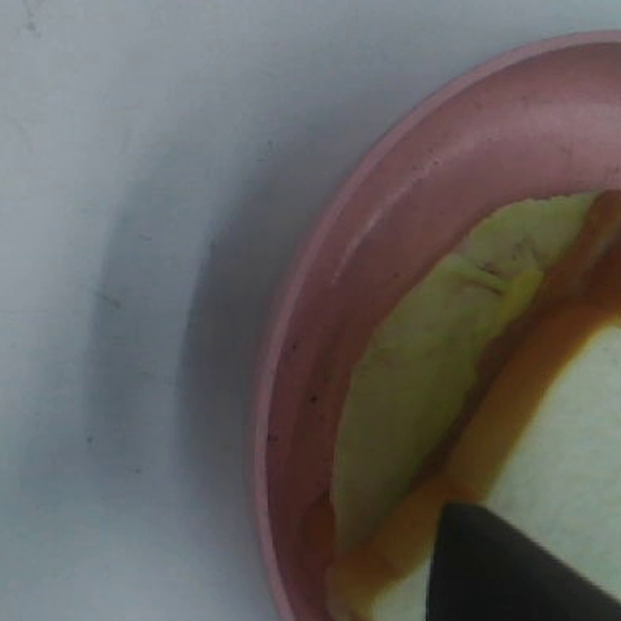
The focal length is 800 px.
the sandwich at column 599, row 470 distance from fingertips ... 11.5 centimeters
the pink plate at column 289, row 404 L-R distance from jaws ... 2.5 centimeters to the right
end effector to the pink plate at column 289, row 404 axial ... 9.5 centimeters
